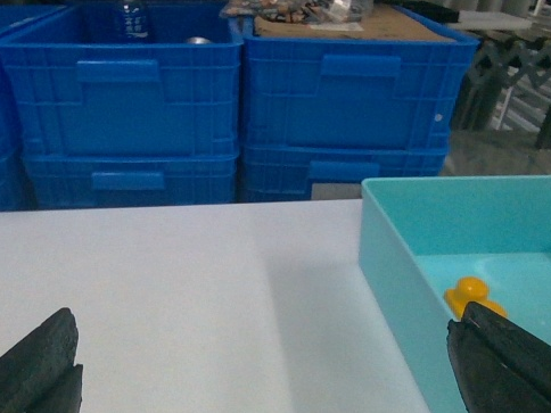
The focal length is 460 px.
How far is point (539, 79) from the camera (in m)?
1.569
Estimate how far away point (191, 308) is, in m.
0.463
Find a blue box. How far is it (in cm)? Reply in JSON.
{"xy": [96, 96], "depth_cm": 60.7}
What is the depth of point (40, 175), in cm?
66.6
